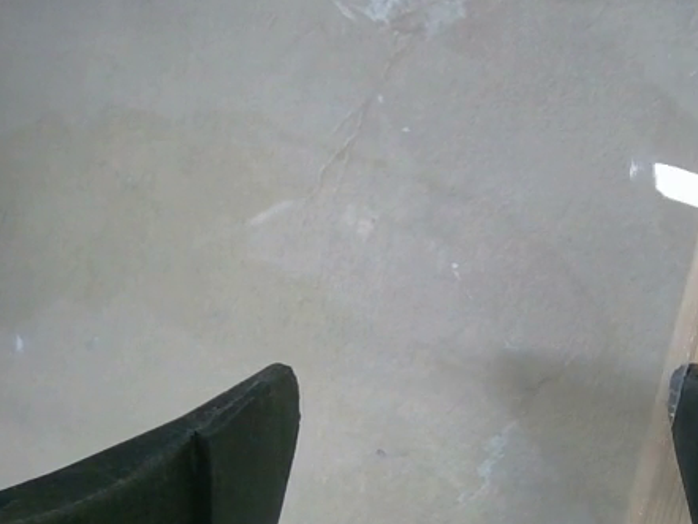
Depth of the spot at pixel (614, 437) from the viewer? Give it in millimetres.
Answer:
168
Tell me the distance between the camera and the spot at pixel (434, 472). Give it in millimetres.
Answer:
195
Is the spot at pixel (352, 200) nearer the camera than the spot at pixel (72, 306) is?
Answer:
Yes.
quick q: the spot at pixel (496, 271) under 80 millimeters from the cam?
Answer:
No.
